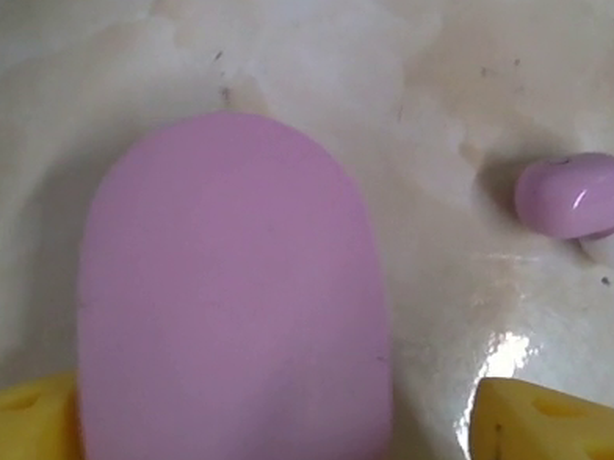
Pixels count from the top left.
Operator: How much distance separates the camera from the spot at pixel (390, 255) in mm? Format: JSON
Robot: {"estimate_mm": 111}
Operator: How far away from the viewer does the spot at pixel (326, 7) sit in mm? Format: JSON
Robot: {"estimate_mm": 117}
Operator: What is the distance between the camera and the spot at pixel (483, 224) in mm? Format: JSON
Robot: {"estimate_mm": 116}
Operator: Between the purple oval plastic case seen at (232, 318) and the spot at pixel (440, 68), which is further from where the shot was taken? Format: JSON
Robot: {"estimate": "spot at pixel (440, 68)"}
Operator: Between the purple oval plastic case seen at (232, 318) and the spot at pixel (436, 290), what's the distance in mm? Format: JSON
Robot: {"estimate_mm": 48}
